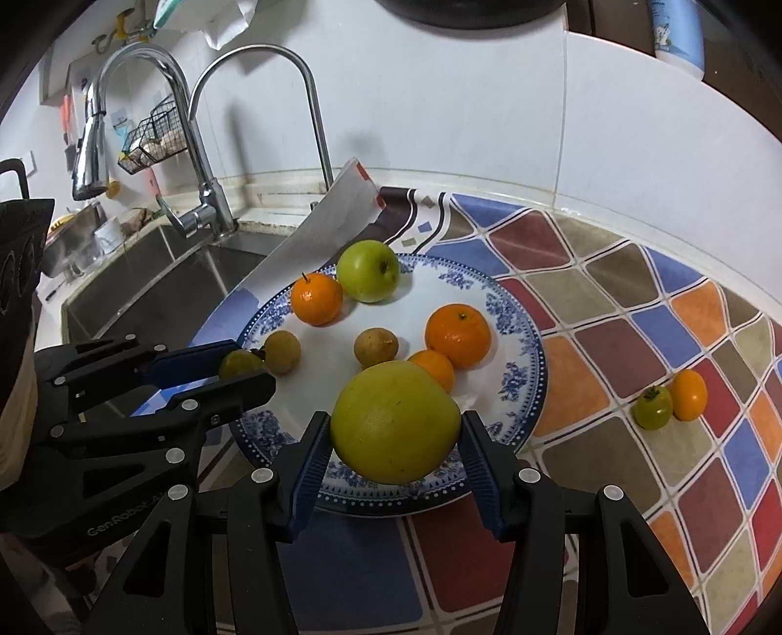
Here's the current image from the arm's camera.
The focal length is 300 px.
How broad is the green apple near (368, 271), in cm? about 5.0 cm
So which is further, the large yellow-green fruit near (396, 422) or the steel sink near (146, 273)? the steel sink
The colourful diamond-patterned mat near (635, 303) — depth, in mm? about 222 mm
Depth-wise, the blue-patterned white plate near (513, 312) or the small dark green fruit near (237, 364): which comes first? the small dark green fruit
